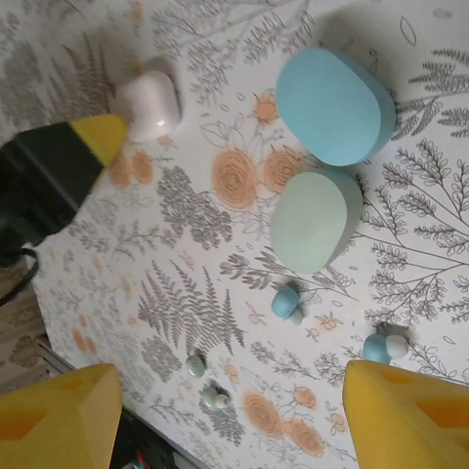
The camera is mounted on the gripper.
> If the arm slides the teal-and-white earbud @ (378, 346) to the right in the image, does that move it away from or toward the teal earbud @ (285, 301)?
Away from.
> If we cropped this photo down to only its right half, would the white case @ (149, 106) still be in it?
No.
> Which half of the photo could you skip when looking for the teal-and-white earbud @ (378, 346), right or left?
Left.
